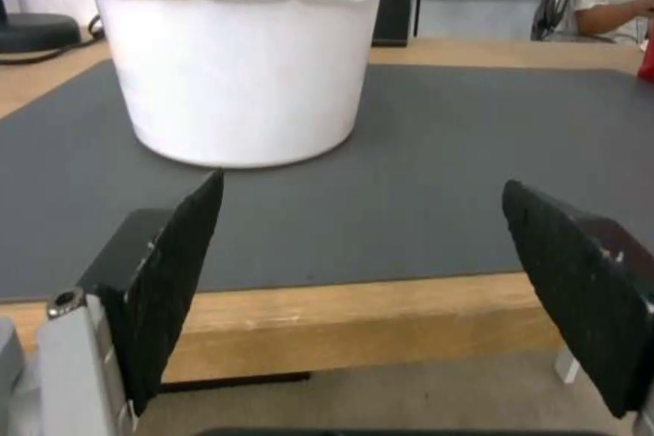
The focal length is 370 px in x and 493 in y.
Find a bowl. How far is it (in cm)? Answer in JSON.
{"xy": [236, 67], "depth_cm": 23.1}
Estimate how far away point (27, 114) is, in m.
0.328
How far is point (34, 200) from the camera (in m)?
0.222
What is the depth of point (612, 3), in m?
1.792
